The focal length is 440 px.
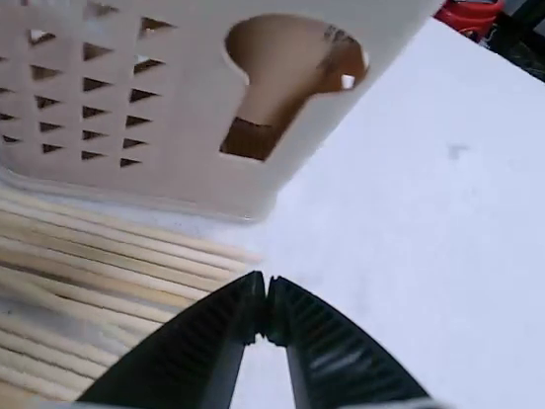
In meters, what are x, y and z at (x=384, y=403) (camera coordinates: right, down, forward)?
(0.021, 0.037, 0.081)

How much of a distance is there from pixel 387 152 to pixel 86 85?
0.213 m

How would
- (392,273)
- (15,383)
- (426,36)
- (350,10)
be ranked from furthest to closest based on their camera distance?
(426,36), (392,273), (15,383), (350,10)

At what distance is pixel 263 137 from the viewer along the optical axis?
0.631 feet

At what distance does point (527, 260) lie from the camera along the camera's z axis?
318mm

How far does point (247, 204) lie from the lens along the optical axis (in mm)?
231

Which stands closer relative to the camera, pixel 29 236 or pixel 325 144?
pixel 29 236

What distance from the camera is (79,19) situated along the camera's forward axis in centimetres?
13.6

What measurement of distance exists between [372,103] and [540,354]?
0.206 m

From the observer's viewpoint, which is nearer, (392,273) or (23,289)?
(23,289)

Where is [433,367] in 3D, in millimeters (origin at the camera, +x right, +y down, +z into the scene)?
(91, 92, 249)

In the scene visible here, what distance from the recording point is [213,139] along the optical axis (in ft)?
0.604

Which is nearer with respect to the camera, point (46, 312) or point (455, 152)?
point (46, 312)

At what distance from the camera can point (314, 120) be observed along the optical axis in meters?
0.173

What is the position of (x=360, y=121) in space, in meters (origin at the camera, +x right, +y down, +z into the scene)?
(0.064, -0.060, 0.322)

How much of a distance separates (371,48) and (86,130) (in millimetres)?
113

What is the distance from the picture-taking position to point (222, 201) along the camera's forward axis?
0.747ft

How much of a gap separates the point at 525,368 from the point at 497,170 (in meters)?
0.155

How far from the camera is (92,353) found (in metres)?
0.190

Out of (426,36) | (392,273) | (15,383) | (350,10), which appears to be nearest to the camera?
(350,10)

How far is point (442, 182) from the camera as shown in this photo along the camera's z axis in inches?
12.70

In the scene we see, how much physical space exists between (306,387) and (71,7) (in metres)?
0.123

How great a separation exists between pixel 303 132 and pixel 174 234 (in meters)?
0.089
